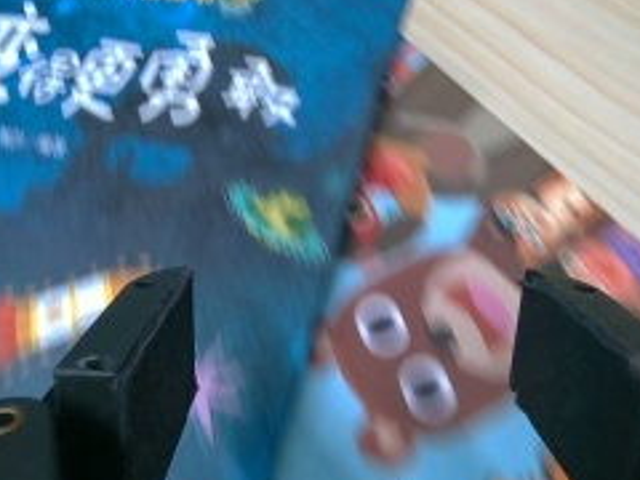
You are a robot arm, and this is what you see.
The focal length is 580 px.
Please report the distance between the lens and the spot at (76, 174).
15.9 cm.
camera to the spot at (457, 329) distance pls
13.5 cm.
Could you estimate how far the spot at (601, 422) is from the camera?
7.2 cm.
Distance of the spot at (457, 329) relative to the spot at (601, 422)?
6.3 cm.
